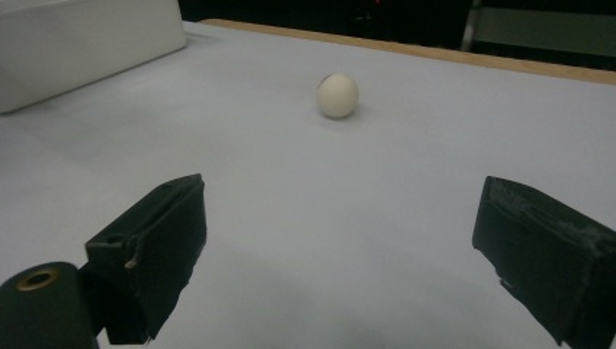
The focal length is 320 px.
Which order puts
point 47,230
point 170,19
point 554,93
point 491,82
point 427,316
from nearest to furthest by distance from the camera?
point 427,316
point 47,230
point 554,93
point 491,82
point 170,19

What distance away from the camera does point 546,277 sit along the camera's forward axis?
65 mm

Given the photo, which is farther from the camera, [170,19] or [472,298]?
[170,19]

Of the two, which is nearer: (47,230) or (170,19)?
(47,230)

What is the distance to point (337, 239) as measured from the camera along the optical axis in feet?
0.64

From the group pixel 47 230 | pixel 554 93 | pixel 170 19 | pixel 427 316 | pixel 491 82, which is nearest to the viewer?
pixel 427 316

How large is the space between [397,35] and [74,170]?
1717 millimetres

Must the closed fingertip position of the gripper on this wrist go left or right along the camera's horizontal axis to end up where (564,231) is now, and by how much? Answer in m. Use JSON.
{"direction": "right", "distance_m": 0.042}

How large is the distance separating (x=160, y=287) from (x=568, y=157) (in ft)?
0.94

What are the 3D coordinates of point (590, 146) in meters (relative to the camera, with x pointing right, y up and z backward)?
(0.222, 0.022, -0.246)

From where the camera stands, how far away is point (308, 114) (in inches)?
12.34

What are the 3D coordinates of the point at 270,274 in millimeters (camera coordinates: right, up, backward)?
(-21, -56, -178)

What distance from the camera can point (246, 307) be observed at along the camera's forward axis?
0.16 meters

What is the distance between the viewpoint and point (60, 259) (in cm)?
19.5

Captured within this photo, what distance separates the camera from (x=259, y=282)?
0.572 ft

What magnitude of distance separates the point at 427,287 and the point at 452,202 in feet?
0.22

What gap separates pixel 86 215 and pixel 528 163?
0.33 m

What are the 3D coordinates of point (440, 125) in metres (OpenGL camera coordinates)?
(0.119, 0.043, -0.282)

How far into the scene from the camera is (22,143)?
0.30 meters

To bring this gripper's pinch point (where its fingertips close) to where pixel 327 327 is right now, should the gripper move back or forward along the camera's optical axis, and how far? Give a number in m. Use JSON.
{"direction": "forward", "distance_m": 0.041}

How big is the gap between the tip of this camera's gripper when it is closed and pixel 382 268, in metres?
0.09

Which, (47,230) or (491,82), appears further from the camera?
(491,82)

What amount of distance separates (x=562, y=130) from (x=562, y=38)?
1.49 metres

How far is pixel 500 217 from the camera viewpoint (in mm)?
77

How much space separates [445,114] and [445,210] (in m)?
0.13

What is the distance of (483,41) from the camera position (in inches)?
58.77

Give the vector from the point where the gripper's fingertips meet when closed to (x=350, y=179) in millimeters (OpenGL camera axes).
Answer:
(23, 3, -123)
